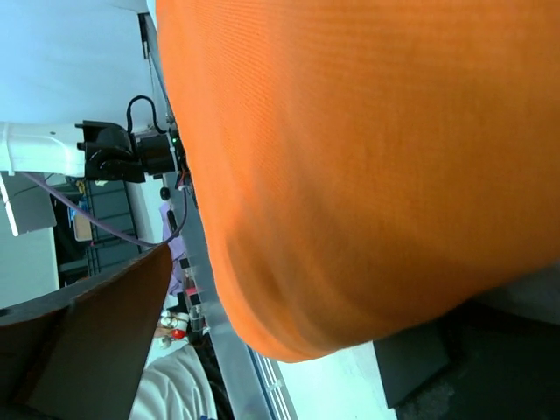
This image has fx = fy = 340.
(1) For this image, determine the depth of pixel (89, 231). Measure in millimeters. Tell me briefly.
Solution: Around 2555 mm.
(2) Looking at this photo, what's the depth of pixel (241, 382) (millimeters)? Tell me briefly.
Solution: Close to 601 mm.
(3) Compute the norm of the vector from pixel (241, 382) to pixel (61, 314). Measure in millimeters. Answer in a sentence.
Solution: My estimate is 594 mm.
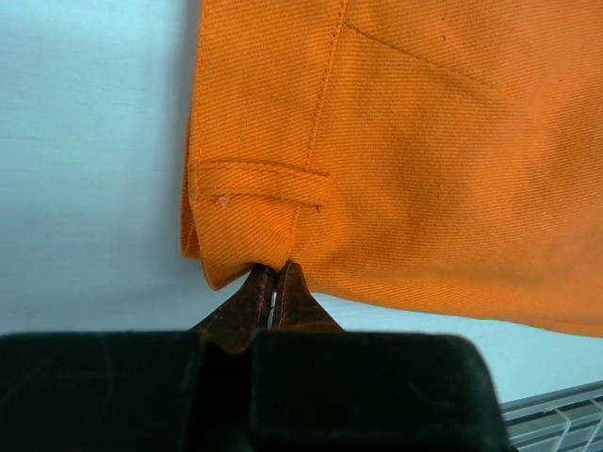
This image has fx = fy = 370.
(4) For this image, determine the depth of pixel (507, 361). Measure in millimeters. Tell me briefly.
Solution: Around 262 mm.
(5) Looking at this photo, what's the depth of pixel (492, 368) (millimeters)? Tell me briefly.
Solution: Close to 260 mm.
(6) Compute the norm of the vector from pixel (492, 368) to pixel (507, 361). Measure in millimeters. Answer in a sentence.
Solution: My estimate is 13 mm.
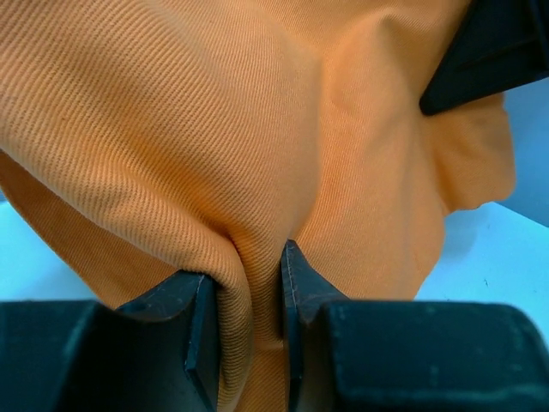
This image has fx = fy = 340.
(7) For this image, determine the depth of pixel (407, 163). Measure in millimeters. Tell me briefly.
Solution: Around 208 mm.
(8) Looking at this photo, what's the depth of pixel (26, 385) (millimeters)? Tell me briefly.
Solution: Close to 30 mm.
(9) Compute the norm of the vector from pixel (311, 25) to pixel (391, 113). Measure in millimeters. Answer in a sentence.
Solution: My estimate is 74 mm.
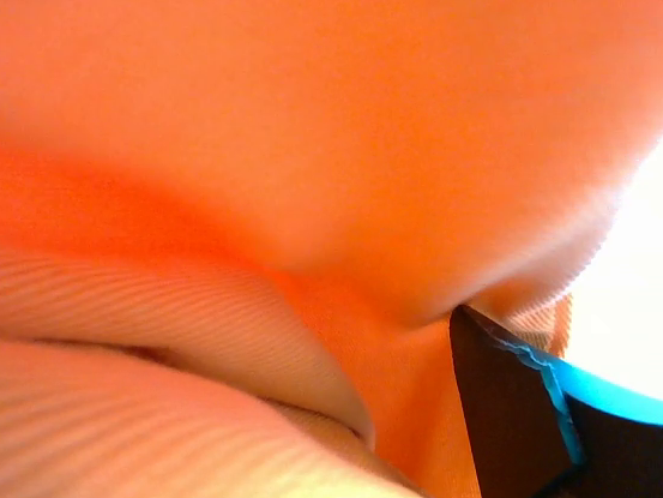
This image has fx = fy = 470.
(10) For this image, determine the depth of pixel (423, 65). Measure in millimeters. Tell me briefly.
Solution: Around 100 mm.
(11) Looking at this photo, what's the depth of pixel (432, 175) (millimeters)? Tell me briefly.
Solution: Close to 111 mm.
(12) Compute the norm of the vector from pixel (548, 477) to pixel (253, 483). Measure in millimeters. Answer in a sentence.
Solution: My estimate is 52 mm.
